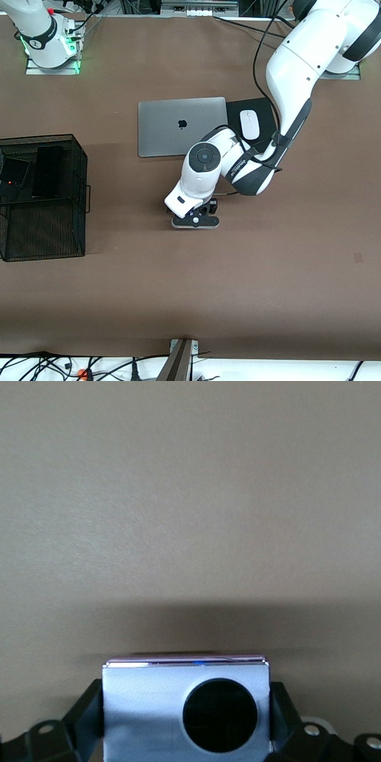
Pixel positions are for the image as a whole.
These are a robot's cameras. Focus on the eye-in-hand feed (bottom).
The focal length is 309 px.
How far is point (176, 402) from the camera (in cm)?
16.5
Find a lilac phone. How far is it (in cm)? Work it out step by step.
Position in the image: (187, 711)
Edges: (104, 707), (269, 707)
Size in pixels = 269 - 104 = 165 px
Actual size ≈ 7.0 cm
Distance from the camera = focal length * actual size / size in pixels = 309 * 7.0 / 165 = 13.1 cm
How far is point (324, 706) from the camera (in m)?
0.176
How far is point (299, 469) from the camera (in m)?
0.173
